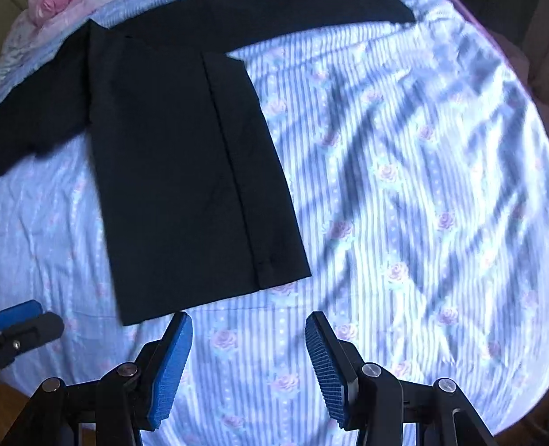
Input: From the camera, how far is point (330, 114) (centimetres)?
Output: Depth: 25.0 centimetres.
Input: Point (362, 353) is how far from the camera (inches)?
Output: 7.8 inches.
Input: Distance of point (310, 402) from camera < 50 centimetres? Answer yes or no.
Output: yes
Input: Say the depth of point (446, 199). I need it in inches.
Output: Approximately 8.4 inches.
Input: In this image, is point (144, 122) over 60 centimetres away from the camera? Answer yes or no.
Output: no
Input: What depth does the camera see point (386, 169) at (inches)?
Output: Around 8.9 inches.
